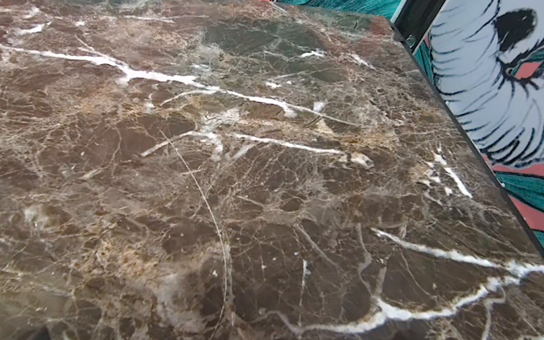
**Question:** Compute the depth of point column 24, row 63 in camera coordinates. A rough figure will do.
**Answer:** 9 in.

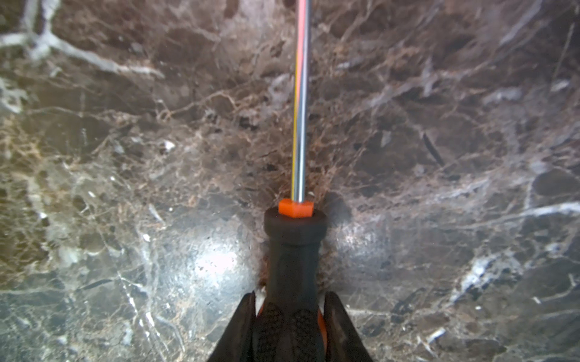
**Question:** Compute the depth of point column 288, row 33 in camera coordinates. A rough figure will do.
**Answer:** 3 in.

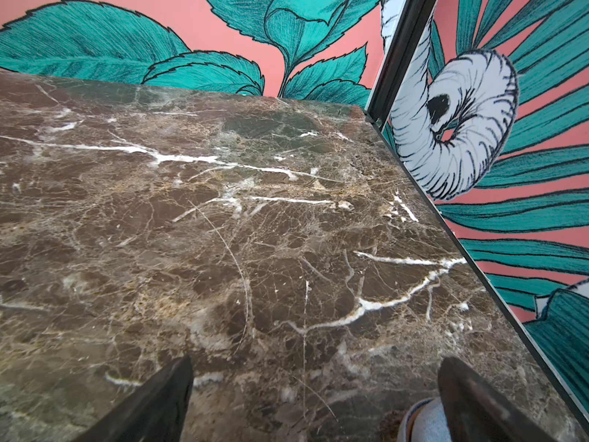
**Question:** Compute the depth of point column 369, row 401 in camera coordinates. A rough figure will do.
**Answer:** 6 in.

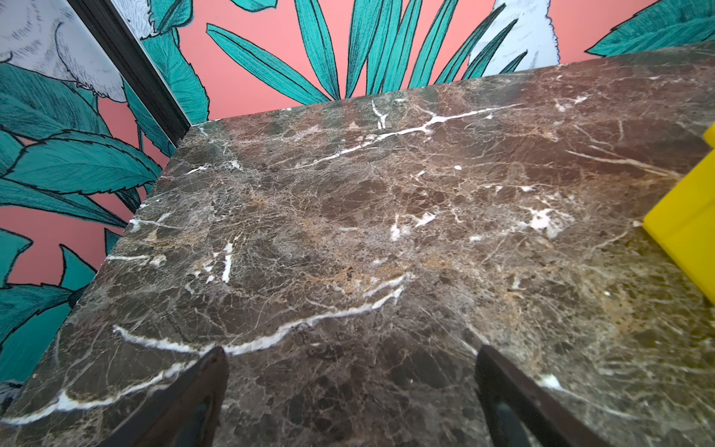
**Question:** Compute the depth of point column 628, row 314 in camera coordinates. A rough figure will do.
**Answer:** 6 in.

